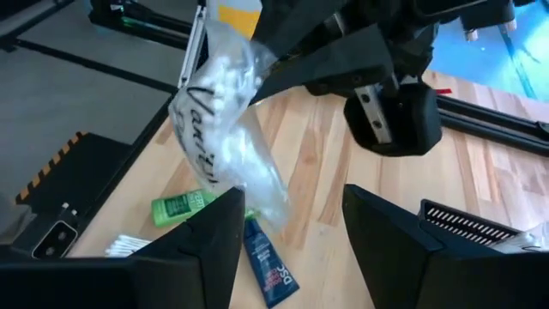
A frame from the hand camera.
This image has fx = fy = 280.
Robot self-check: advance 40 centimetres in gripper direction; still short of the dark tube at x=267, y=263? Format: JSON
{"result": false}
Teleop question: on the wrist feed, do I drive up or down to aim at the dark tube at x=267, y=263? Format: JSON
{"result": "down"}
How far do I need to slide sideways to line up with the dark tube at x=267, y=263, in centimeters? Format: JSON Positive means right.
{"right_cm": -2.0}
